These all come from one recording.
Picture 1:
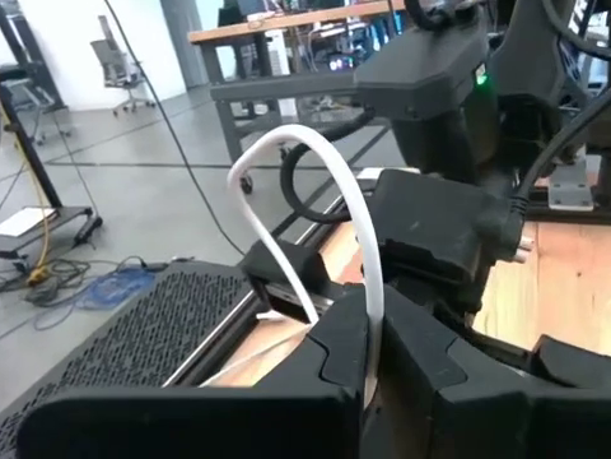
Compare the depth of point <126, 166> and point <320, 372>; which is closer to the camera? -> point <320, 372>
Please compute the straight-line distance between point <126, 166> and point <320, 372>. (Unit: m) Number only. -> 4.18
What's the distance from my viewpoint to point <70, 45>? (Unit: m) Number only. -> 5.39
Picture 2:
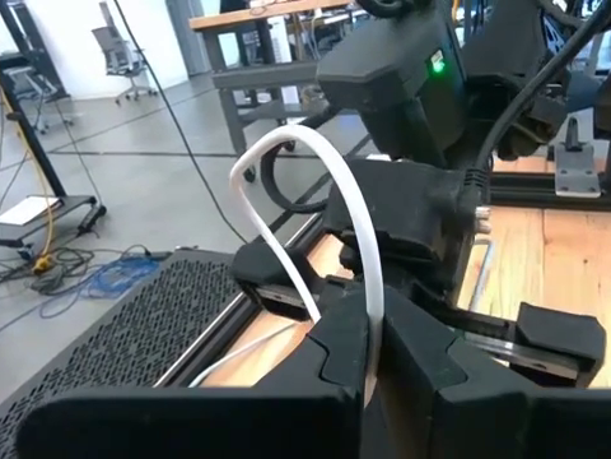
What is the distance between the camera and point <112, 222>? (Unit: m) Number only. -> 2.61
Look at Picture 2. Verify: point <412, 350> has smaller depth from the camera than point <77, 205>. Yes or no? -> Yes
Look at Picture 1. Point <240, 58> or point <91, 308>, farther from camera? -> point <240, 58>
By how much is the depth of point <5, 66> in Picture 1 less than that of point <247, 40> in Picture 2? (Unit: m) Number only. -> 0.39
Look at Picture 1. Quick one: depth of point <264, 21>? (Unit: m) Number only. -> 2.10
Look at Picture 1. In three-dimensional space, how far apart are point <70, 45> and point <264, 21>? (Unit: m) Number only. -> 4.47
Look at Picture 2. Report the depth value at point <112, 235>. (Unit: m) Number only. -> 2.45
